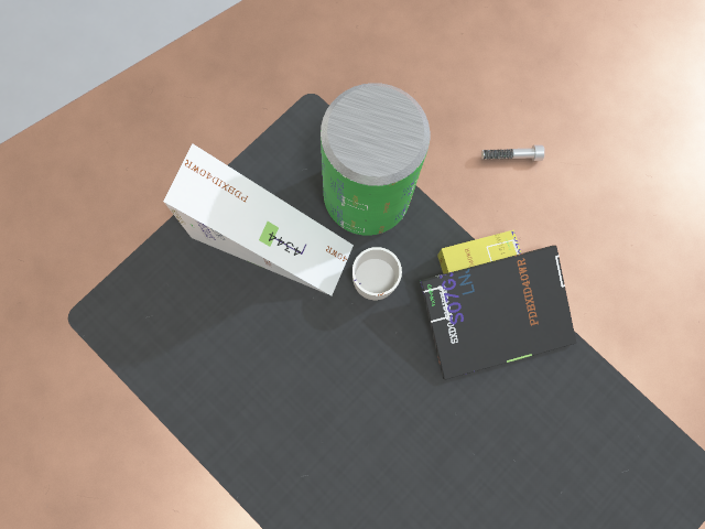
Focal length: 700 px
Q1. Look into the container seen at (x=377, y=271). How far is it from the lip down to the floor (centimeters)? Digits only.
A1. 2.4

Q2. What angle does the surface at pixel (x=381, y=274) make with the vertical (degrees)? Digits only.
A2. 90

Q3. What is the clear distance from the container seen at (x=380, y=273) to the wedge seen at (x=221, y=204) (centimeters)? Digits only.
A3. 0.9

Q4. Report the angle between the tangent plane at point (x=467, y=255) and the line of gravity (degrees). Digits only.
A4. 90

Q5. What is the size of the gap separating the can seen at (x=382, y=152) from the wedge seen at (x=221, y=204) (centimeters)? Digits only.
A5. 0.7

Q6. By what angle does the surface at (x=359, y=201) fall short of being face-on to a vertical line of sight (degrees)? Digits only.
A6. 90

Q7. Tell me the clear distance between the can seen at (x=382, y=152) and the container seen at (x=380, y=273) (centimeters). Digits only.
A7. 1.5

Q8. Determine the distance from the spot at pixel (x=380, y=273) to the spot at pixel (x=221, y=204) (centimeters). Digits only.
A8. 13.0

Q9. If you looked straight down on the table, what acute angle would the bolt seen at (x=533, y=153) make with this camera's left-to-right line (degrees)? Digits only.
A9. 2

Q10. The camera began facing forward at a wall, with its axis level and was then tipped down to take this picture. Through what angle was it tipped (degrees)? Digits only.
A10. 77

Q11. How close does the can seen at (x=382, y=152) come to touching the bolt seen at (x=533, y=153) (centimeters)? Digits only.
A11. 6.0

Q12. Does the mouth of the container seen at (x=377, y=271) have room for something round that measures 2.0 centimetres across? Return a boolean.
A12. true

